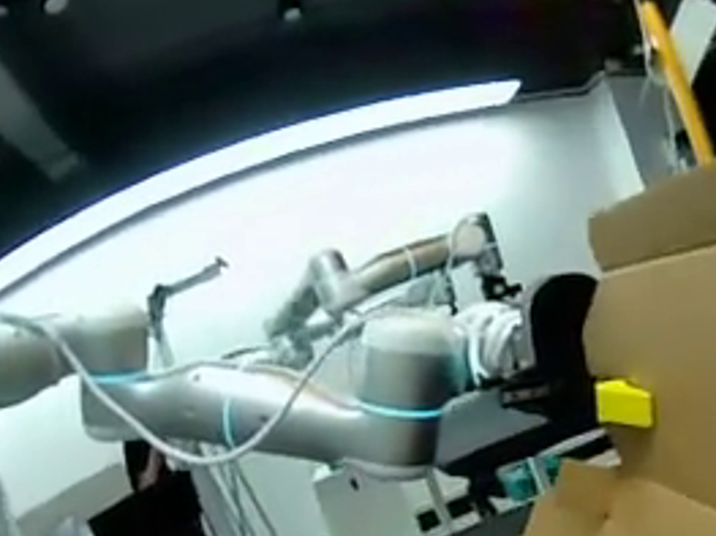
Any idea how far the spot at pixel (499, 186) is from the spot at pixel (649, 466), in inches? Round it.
134 in
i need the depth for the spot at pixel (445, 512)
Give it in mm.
2334 mm
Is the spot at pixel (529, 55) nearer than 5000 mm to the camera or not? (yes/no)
yes
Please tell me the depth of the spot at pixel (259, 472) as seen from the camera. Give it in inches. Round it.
121 in
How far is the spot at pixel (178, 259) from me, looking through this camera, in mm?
3363 mm
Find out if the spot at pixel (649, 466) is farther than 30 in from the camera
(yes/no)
no
